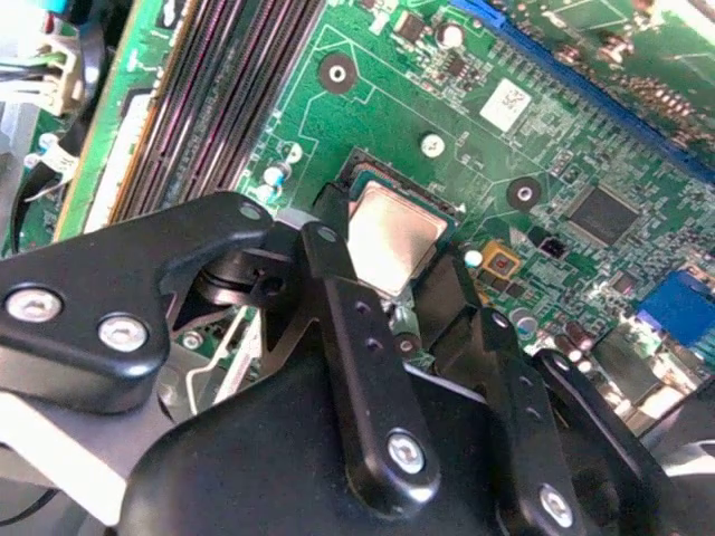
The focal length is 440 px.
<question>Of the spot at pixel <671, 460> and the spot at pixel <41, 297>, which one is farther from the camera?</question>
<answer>the spot at pixel <671, 460></answer>
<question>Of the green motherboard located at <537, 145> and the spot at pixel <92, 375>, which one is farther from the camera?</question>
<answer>the green motherboard located at <537, 145></answer>
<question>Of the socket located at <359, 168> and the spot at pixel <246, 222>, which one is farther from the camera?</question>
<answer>the socket located at <359, 168></answer>
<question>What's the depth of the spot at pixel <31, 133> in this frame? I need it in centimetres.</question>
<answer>about 15.8 cm</answer>
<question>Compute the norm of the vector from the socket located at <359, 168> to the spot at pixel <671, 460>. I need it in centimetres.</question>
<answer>about 13.3 cm</answer>
